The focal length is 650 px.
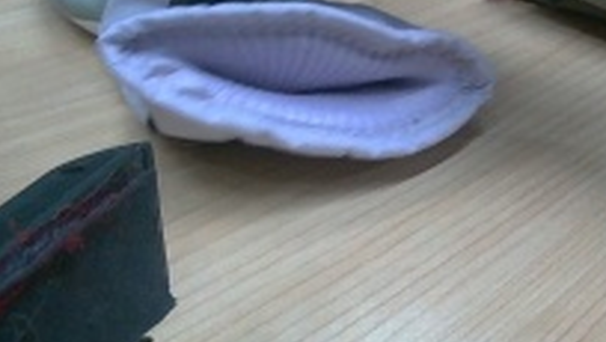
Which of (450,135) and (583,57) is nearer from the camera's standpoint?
(450,135)

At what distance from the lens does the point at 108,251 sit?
0.264 feet

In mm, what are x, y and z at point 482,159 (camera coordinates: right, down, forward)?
(63, -4, 221)

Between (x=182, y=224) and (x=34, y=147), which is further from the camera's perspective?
(x=34, y=147)

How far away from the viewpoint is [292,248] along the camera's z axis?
0.19 m

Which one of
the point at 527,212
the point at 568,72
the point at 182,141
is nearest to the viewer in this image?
the point at 527,212

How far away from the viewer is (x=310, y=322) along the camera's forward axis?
0.17 meters

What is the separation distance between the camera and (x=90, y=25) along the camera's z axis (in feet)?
1.03

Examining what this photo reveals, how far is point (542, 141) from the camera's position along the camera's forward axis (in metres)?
0.23

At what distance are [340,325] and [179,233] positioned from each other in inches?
2.39

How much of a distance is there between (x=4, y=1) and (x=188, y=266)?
0.24 metres

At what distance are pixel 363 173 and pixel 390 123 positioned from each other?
0.02 m

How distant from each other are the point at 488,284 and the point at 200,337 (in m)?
0.08

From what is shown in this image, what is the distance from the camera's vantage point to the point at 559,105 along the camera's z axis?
0.25 metres

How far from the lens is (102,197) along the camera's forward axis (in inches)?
3.15

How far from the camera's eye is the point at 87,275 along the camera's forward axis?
77 millimetres

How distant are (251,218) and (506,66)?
141 mm

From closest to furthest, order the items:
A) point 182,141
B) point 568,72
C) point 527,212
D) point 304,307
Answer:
point 304,307
point 527,212
point 182,141
point 568,72

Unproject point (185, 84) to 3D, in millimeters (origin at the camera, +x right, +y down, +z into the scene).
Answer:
(-36, -27, 211)

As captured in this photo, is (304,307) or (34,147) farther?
(34,147)

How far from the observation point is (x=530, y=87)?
0.26 metres

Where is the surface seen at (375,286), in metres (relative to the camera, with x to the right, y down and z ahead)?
(0.020, 0.032, 0.177)

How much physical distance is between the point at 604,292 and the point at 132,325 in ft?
0.43
